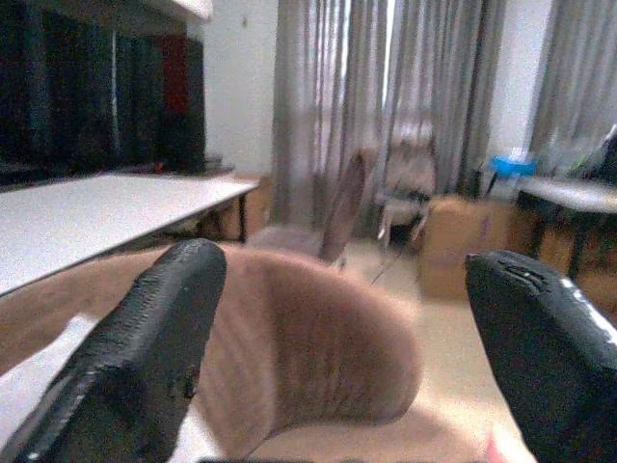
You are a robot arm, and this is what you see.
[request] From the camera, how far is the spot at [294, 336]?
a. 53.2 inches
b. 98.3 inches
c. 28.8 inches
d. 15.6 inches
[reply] c. 28.8 inches
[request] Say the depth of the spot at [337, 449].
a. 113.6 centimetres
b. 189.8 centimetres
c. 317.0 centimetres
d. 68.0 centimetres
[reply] d. 68.0 centimetres
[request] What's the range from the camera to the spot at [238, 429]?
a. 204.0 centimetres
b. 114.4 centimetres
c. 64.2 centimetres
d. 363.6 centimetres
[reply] c. 64.2 centimetres
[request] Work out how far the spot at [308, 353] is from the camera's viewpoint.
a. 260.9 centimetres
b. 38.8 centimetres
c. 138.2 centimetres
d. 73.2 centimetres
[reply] d. 73.2 centimetres
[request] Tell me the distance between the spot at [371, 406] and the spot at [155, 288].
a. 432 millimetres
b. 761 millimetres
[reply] b. 761 millimetres
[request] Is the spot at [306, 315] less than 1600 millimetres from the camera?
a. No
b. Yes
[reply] b. Yes
